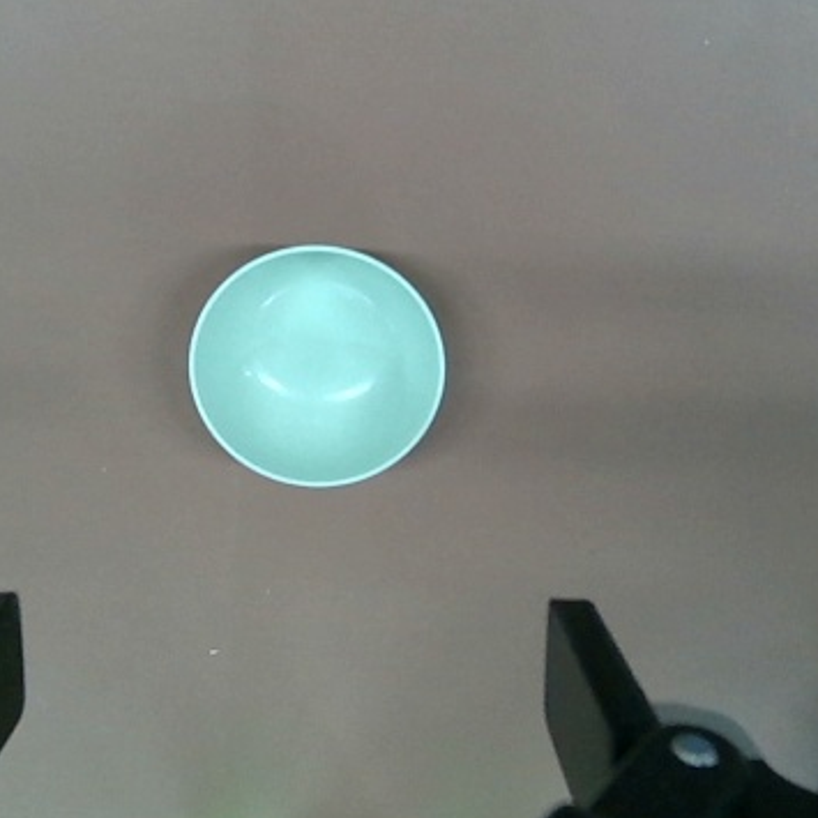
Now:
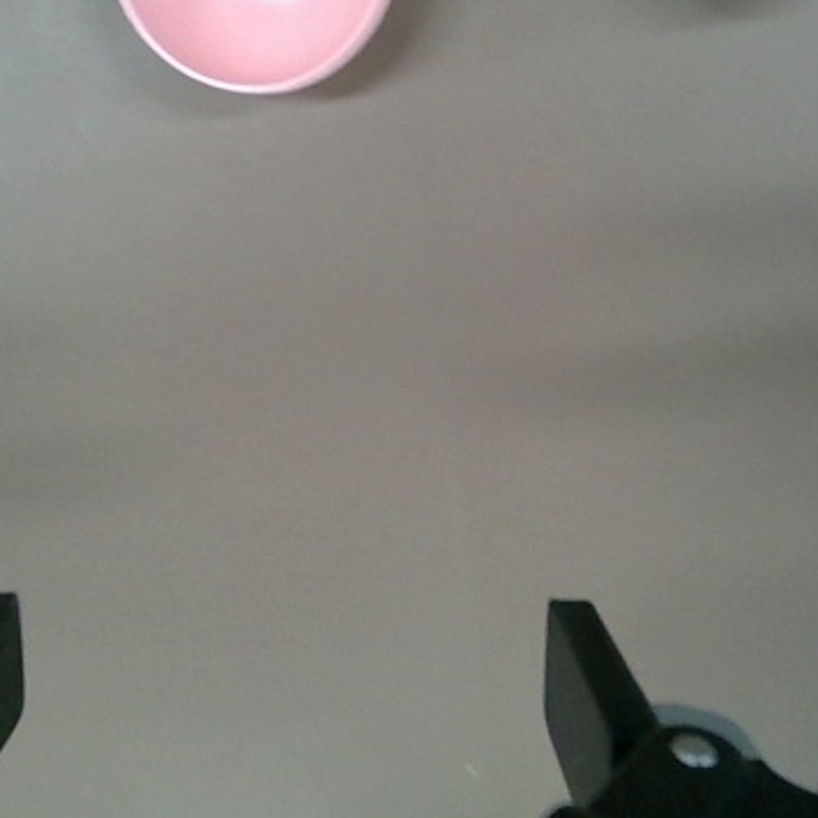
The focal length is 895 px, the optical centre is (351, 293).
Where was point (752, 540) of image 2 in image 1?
[509, 463]
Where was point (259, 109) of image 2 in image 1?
out of view
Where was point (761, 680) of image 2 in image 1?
[495, 598]
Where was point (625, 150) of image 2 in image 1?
[456, 63]
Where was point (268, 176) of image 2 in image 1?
[101, 17]
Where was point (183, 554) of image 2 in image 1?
out of view
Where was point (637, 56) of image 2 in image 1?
out of view
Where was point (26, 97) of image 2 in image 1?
out of view
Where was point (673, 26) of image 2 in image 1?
out of view
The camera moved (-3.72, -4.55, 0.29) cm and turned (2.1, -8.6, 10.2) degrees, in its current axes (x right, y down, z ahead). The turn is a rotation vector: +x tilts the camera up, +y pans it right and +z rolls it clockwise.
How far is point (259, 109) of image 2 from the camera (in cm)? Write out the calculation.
Same point in image 1: out of view, so can't triangulate
Depth by eye ≈ 47.9 cm
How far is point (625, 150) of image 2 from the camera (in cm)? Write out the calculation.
Same point in image 1: (456, 63)
Lens distortion: small
Corrected for the turn = (456, 63) rotated by (-2.1, 8.6, -10.2) degrees = (552, 65)
Parallax in y = 65 - 150 = -85 px
Pixels from centre = 65 - 293 = -228 px
Depth = (focal length × move down - pixels from centre × move ahead) / parallax = (895 × (-4.55) - (-228) × 0.29) / (-85) = (-4072.25 - (-66.12)) / (-85) = -4006.13 / (-85) = 47.1 cm
